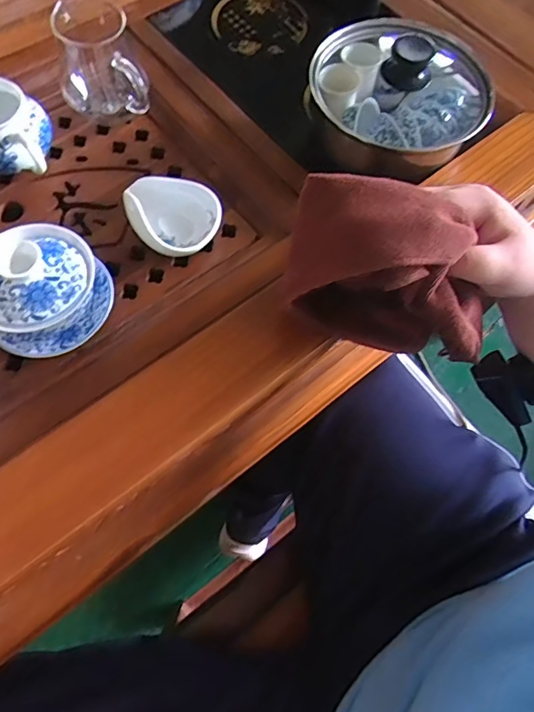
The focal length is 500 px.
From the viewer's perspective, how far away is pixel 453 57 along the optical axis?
0.491m

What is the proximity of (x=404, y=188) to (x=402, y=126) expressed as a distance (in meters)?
0.151

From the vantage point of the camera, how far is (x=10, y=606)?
1.382ft

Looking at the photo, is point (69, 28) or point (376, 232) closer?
point (376, 232)

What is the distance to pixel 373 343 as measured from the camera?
0.387 metres

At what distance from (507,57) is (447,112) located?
0.529 feet

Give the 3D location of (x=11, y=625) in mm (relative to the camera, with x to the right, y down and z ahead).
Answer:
(-217, 229, 425)

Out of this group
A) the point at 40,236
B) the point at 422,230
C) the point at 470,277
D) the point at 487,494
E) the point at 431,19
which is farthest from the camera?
the point at 431,19

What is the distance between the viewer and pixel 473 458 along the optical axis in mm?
547

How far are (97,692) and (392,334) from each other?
42.3cm

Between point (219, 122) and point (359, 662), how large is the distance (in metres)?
0.519

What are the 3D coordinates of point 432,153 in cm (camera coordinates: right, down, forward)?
(14.4, -17.6, 43.5)

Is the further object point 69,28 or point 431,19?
point 431,19

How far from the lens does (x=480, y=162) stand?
18.38 inches

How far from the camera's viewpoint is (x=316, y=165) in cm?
65.8

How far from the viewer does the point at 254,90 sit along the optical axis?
2.088 feet

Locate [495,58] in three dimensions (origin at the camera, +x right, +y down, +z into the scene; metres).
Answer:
(0.241, -0.314, 0.527)

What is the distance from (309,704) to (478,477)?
274 millimetres

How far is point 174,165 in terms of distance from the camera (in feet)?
1.619

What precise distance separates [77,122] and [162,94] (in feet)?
0.302

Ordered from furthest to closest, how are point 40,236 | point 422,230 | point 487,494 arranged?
point 487,494 → point 40,236 → point 422,230

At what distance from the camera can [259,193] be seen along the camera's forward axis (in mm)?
477

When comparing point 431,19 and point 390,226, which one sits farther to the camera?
point 431,19
